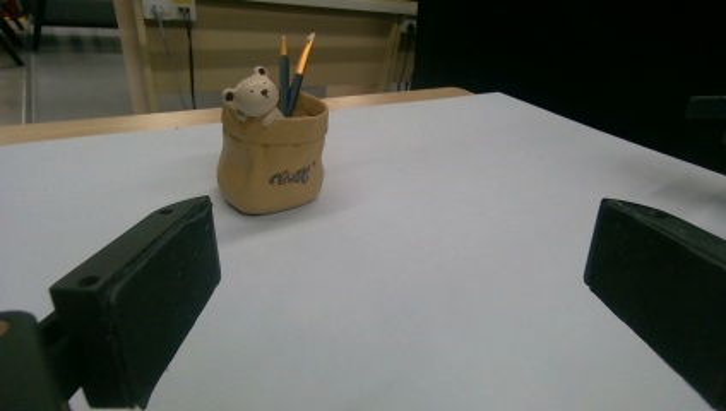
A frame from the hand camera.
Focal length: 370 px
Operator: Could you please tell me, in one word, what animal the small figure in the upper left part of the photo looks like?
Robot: Bear
Operator: Give the depth of the holder located at (273, 153) relative to the camera. Answer in cm. Digits only.
Robot: 25.7
Operator: Which is the closer of the two, the spot at (247, 19) or the spot at (615, 141)?
Robot: spot at (615, 141)
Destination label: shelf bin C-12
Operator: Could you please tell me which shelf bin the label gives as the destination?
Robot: The label gives shelf bin C-12 as the destination.
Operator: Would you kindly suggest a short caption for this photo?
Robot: Desk scene between gripper fingers
Operator: How far is the spot at (214, 393) from me, looking through this camera (cm)? Digits only.
Robot: 16.7
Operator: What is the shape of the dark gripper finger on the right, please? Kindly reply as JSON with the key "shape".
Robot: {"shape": "blocky"}
